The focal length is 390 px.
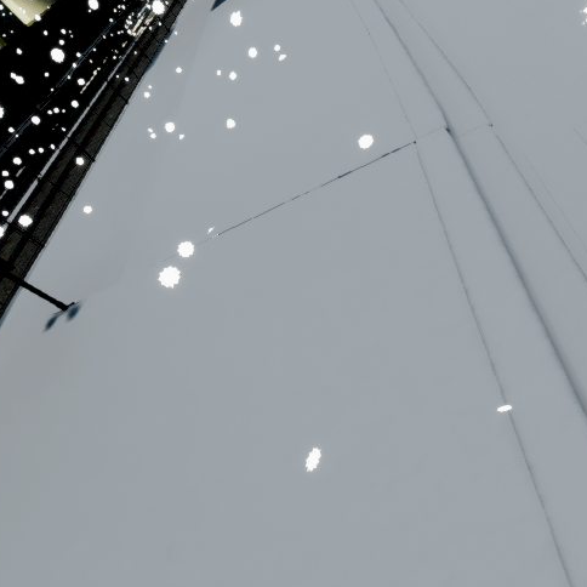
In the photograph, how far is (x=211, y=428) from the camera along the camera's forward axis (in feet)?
12.1

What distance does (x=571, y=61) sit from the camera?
13.8 feet

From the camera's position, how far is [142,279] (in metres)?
6.06

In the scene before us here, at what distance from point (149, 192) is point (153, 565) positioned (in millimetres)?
8047

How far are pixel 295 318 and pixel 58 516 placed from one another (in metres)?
3.32

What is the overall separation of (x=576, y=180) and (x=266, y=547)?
389cm

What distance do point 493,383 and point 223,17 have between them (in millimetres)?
16280

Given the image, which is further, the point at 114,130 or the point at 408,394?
the point at 114,130

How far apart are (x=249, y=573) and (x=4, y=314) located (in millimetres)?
9420

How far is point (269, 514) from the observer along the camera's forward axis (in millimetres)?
2961

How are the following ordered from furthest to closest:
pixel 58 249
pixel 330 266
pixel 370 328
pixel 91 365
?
pixel 58 249, pixel 91 365, pixel 330 266, pixel 370 328

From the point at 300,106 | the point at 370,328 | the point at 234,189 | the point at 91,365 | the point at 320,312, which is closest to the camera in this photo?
the point at 370,328

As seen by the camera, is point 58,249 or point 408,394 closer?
point 408,394

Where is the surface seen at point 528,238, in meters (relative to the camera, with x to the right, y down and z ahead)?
(1.93, -0.46, 3.31)

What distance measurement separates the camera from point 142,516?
3.55 metres

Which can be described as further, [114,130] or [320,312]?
[114,130]

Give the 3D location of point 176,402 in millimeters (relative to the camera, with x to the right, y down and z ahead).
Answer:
(-1267, 1155, 4135)

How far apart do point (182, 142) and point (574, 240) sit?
792 cm

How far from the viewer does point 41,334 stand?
6.95 meters

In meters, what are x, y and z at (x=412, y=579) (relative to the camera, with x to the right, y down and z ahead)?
(0.68, 1.64, 2.34)

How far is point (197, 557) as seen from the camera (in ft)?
10.0

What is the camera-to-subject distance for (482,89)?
15.5 feet

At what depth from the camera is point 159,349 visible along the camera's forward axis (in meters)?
4.79
